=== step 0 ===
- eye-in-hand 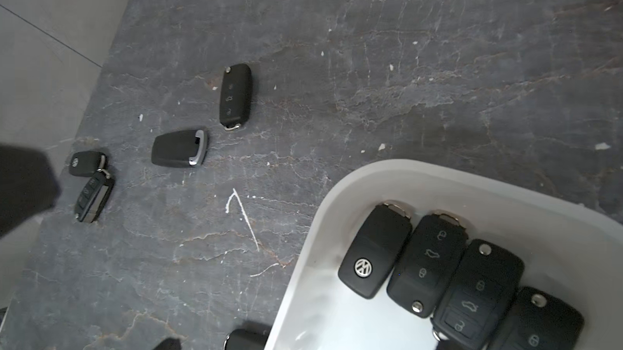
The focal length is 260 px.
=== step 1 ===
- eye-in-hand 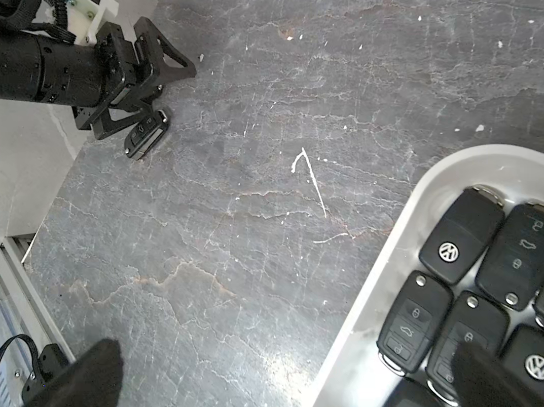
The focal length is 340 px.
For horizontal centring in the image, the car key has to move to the left.
